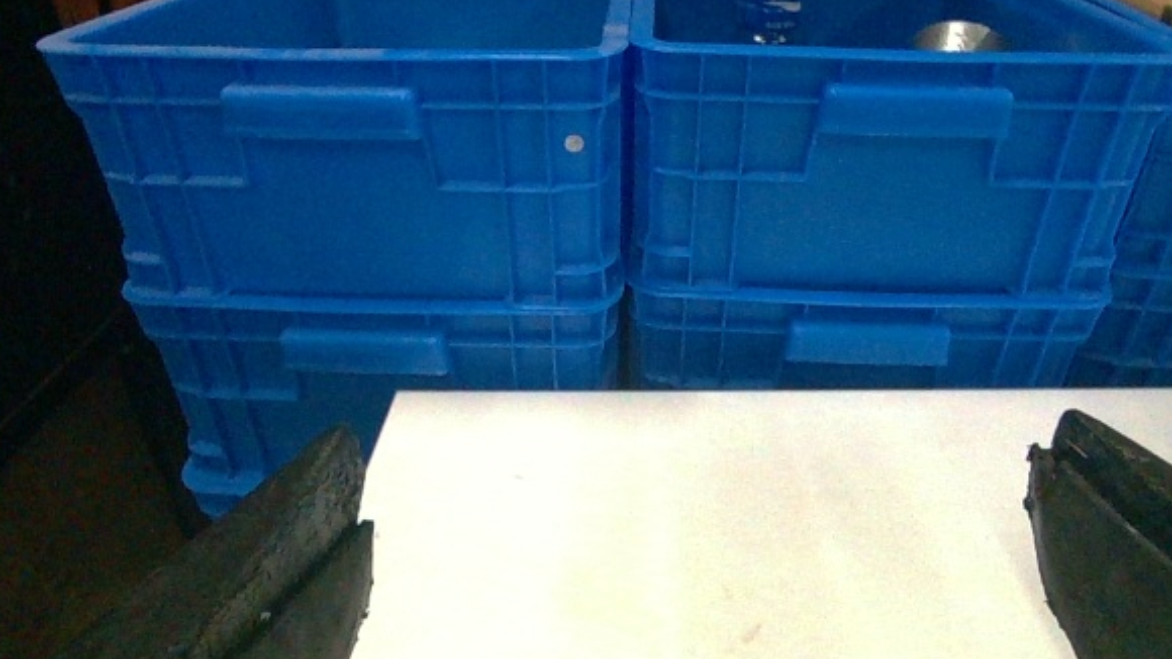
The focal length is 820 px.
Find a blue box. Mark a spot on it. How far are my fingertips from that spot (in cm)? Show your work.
Where the fingertips would meet: pixel (702, 456), depth ≈ 10.0 cm
Blue box: pixel (380, 120), depth ≈ 41.8 cm
Ahead = object depth - fingertip depth = 41.8 - 10.0 = 31.8 cm
Right of the fingertips ≈ -13.7 cm
Down from the fingertips ≈ -10.1 cm
Straight-line distance = √(ahead² + right² + down²) = √(31.8² + (-13.7)² + (-10.1)²) = 36.1 cm
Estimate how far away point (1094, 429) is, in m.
0.092
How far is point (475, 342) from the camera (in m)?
0.504
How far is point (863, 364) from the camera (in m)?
0.534
